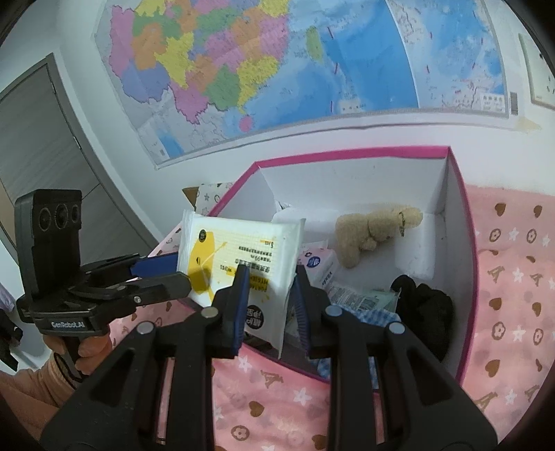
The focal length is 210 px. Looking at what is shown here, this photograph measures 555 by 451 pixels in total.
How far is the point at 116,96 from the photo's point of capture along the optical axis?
521 millimetres

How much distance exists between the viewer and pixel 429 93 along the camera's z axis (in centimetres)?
15.9

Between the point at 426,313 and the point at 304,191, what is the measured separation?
25.7 centimetres

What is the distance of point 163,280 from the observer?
0.126 metres

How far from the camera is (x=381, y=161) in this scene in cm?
22.9

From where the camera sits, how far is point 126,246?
4.052ft

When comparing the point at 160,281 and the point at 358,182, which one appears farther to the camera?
the point at 358,182

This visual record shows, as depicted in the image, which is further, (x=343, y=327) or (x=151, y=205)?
(x=151, y=205)

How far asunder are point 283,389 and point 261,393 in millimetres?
25

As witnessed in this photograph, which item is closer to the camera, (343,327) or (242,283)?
(343,327)

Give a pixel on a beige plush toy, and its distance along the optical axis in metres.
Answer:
(367, 234), 0.234 metres

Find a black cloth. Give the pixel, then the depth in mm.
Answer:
(425, 305), 123 mm

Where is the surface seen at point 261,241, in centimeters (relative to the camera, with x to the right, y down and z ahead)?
(-0.5, 1.5, 13.0)

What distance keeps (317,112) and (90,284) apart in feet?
1.106

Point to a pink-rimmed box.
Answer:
(466, 263)

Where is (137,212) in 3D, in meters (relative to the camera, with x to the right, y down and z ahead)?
(-0.920, -0.036, 1.292)

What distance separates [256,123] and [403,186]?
9.82 inches

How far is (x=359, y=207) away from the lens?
0.979ft

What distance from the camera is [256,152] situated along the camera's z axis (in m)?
0.385

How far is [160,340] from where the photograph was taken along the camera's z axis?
2.47 inches
